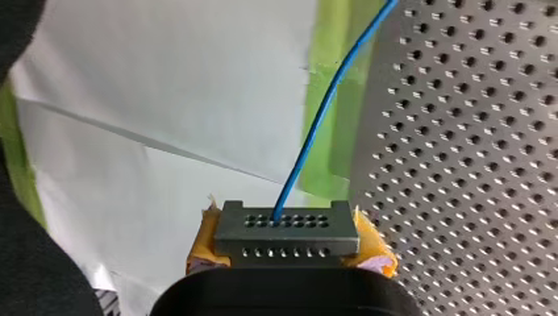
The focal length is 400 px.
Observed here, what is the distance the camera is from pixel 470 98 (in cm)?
31.0

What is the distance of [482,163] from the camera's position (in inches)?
12.88

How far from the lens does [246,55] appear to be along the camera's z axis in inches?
14.20

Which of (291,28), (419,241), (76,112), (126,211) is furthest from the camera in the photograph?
(126,211)

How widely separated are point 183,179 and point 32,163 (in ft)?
0.777

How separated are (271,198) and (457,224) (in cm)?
17.9

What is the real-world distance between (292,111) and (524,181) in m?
0.201

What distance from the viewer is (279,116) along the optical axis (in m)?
0.373

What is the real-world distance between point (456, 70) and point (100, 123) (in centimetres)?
37.7

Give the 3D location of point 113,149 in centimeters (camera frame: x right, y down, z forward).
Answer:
(-19.7, -2.3, 47.0)

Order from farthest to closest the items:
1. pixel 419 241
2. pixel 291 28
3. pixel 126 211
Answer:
pixel 126 211
pixel 419 241
pixel 291 28

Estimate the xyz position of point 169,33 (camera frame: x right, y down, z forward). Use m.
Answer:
(-0.107, -0.130, 0.382)

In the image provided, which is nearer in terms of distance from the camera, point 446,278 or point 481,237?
point 481,237

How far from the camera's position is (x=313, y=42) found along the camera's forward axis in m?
0.334

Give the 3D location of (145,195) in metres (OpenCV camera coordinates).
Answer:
(-0.165, 0.032, 0.485)

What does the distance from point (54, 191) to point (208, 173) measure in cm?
25.5

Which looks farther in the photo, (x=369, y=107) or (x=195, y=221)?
(x=195, y=221)

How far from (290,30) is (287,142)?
102mm

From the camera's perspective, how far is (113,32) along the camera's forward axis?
40.5 centimetres

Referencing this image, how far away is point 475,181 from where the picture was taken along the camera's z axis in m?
0.335

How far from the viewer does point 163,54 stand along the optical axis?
1.291 ft

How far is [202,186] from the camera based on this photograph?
444 mm
